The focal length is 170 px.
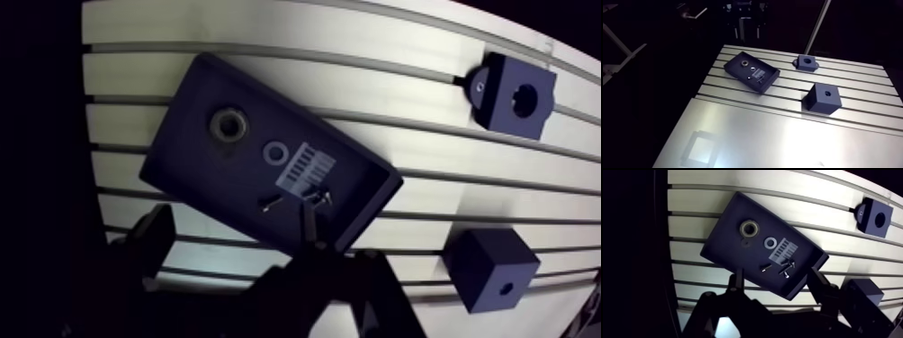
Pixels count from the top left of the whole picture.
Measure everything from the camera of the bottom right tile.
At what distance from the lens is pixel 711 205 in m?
0.28

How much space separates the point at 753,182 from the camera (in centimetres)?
26.9

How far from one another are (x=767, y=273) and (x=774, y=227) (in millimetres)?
94

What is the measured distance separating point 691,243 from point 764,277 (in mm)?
159

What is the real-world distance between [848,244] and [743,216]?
235 mm

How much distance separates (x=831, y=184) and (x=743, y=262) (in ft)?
0.74

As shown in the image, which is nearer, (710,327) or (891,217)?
(710,327)

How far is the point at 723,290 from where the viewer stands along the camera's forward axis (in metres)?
0.37

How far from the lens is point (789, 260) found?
0.33 metres

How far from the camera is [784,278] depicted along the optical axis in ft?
1.14

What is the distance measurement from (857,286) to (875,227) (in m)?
0.15

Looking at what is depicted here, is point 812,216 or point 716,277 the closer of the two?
point 812,216

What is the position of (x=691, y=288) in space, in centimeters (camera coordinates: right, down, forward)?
(-12.0, 7.3, 36.0)

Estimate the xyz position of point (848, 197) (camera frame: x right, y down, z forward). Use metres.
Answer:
(0.201, -0.115, 0.281)

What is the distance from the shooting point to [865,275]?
375 mm

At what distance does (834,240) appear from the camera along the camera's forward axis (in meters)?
0.32

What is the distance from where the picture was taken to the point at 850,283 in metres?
0.37

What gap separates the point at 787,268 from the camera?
1.091 ft

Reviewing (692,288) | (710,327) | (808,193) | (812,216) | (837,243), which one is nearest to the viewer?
(710,327)

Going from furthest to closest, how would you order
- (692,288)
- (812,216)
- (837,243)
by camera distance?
(692,288)
(837,243)
(812,216)

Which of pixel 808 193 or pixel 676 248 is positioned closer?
pixel 808 193

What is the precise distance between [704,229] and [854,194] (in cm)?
30.6

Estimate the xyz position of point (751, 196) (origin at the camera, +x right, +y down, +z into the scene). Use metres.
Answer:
(0.008, -0.100, 0.281)
